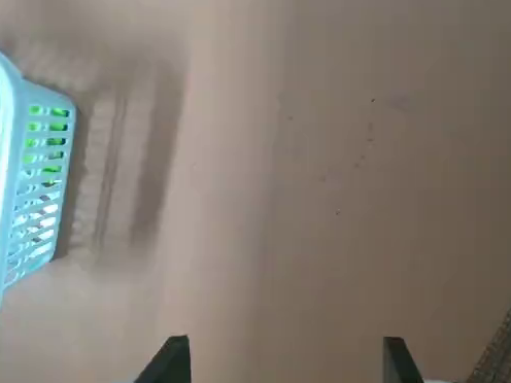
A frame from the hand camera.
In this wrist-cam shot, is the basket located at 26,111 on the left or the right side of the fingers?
From what I can see, left.
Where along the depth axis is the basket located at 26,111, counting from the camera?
404 mm from the camera.
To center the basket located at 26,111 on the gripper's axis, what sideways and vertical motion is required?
It's 283 mm to the left and 122 mm up in the gripper's frame.
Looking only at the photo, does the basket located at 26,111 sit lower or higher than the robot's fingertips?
The basket located at 26,111 is higher in the photo.
